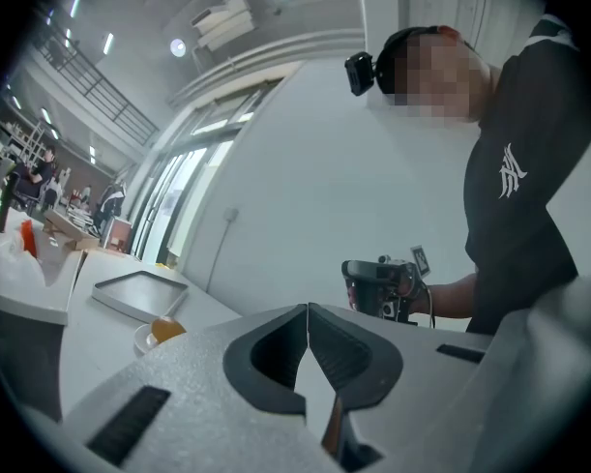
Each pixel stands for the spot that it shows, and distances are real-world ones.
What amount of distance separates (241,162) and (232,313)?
43.59 inches

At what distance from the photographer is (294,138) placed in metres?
1.019

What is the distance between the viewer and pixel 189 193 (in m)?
1.717

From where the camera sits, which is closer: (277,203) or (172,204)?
(277,203)

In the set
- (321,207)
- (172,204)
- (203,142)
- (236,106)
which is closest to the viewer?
(321,207)

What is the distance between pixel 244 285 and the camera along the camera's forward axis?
2.610ft

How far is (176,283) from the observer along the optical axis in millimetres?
604

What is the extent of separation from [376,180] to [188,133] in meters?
4.228

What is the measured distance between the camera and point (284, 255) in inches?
30.72

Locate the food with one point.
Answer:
(165, 328)

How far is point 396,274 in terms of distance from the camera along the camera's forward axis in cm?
21.5

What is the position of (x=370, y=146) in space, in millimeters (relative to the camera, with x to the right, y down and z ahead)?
(511, -613, 825)

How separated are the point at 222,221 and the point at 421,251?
1064mm

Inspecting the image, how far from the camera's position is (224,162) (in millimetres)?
1144

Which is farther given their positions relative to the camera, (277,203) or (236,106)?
(236,106)

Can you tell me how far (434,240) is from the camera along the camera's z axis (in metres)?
0.581

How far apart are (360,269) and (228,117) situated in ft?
10.997

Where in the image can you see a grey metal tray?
(138,292)

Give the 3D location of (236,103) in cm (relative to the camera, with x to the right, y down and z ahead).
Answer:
(-136.3, -300.1, 246.3)
